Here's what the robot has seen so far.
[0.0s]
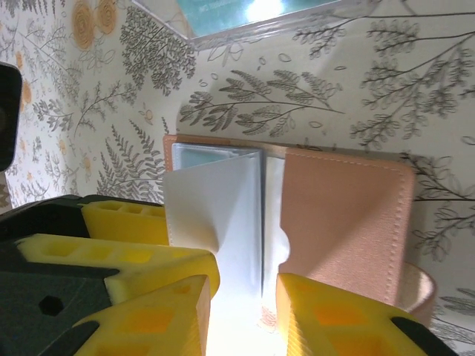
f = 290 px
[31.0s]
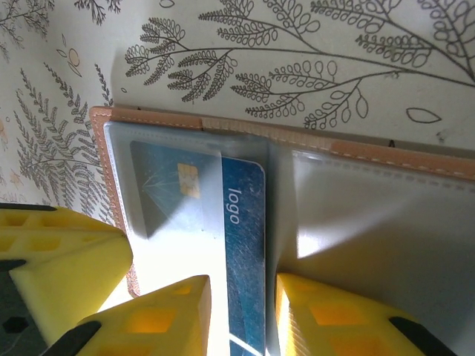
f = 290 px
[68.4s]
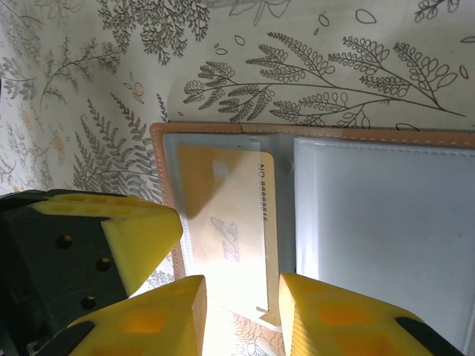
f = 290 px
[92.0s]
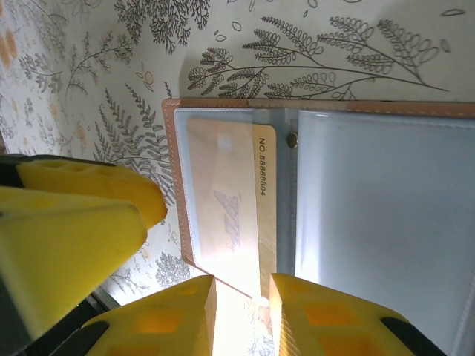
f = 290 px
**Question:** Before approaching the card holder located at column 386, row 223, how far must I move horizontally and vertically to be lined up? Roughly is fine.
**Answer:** right by 2 inches, up by 1 inch

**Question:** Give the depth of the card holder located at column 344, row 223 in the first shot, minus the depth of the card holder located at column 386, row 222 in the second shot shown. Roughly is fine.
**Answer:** 2 inches

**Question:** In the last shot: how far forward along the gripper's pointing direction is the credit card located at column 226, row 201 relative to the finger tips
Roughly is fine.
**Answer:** 2 inches

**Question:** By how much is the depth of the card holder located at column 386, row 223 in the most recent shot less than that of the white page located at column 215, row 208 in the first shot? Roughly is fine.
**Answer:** 1 inch

